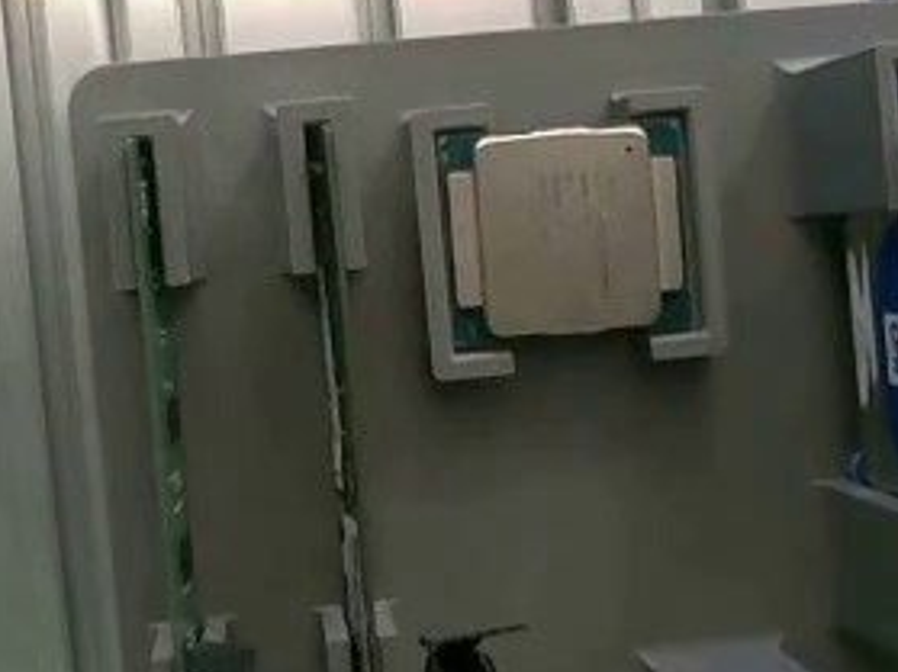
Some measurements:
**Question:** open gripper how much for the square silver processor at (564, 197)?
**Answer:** 3.7 cm.

